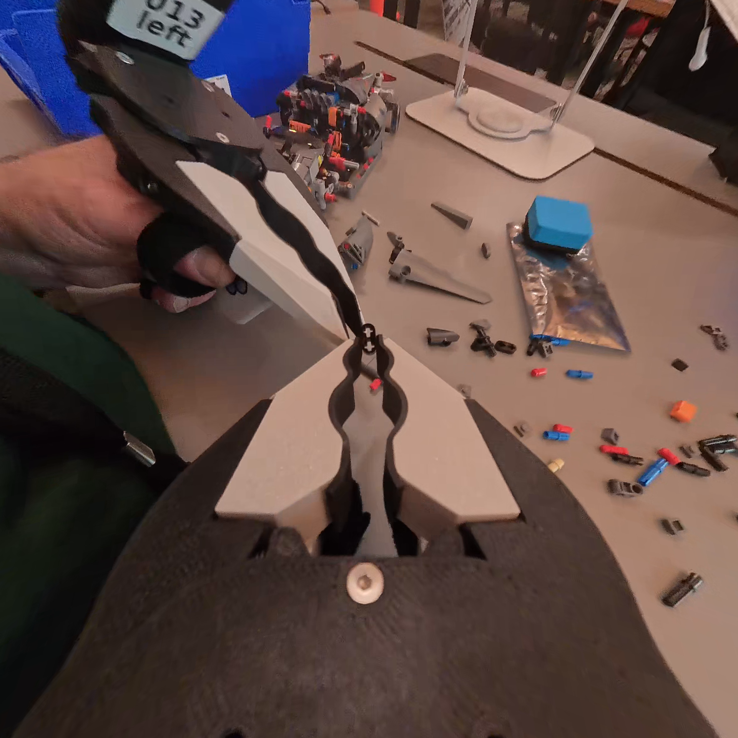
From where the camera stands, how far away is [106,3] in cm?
12.1

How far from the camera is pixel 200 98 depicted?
152 millimetres

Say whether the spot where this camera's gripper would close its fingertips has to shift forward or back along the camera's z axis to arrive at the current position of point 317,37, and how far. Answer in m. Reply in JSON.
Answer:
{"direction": "forward", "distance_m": 0.414}

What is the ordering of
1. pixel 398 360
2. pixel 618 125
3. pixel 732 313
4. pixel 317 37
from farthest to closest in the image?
pixel 317 37, pixel 618 125, pixel 732 313, pixel 398 360

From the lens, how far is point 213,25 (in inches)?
5.63

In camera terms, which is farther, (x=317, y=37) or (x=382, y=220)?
(x=317, y=37)

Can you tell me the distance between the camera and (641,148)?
1.403 ft

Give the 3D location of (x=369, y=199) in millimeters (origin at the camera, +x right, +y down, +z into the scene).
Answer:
(0, -175, 320)

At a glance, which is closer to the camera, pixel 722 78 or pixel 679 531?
pixel 679 531

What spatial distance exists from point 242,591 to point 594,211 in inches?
17.55

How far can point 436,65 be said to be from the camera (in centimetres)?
53.7

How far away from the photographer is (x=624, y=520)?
6.92 inches

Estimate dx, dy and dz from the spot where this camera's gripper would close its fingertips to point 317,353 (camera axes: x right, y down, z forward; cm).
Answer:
(-3.7, 0.4, 6.7)

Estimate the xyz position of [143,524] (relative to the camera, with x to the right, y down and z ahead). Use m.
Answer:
(-0.044, 0.031, 0.061)

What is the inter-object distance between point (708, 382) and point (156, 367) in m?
0.39

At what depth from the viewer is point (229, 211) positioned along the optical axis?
0.431 ft

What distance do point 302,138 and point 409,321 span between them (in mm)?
204

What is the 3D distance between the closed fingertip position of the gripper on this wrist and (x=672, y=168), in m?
0.53

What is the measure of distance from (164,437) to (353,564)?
0.541ft

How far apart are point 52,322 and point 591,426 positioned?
1.002ft

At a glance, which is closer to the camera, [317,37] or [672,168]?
[672,168]

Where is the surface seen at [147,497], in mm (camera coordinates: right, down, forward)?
(-102, 59, 142)

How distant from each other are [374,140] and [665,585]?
1.435 feet

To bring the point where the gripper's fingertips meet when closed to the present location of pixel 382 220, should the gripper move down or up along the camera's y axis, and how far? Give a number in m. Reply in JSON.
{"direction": "up", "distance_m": 0.132}

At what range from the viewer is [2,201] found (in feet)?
0.47

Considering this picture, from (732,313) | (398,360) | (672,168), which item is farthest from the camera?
(672,168)

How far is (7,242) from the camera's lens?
155mm
